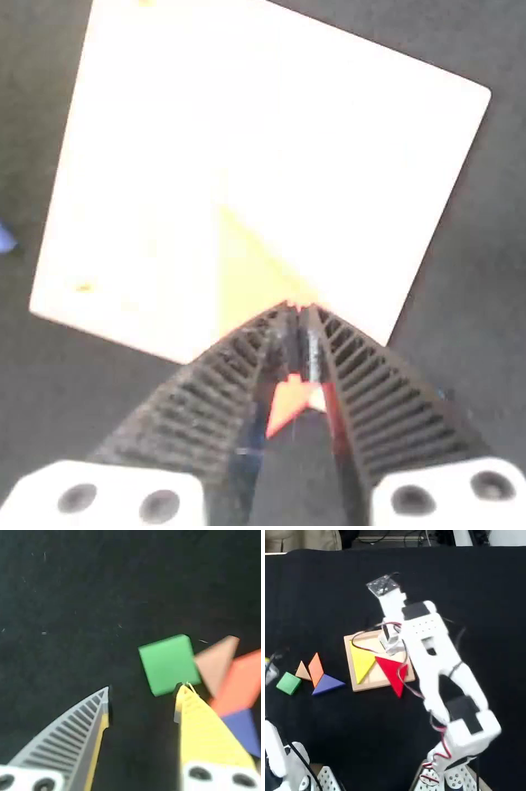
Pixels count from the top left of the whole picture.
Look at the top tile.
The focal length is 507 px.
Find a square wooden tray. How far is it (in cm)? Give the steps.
Pixel: (259, 157)
Opposite edges: (66, 129), (426, 250)
Span in pixels = √((426 - 66)² + (250 - 129)²) = 380 px
Real span ≈ 12.7 cm
Depth = focal length × real span / span in pixels = 507 × 12.7 / 380 = 16.9 cm
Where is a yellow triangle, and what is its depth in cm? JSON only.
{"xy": [252, 270], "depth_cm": 18.3}
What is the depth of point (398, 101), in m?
0.17
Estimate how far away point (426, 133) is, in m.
0.17
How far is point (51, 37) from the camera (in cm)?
16.2
